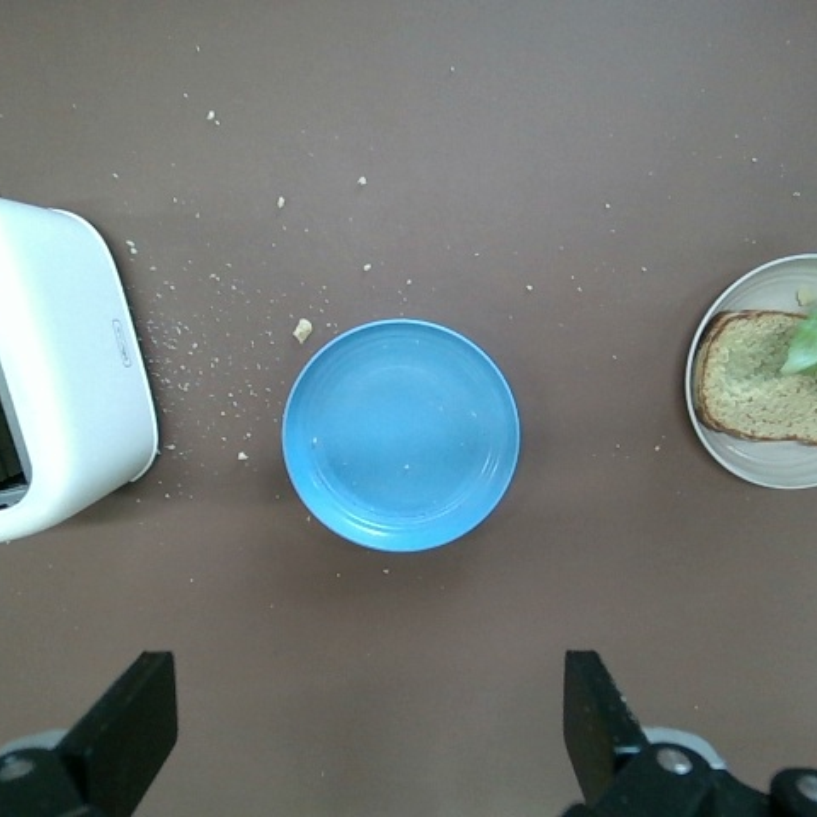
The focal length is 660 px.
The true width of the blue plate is 19.6cm.
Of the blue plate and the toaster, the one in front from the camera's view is the toaster.
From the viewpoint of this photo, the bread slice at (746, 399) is 54.7cm away.
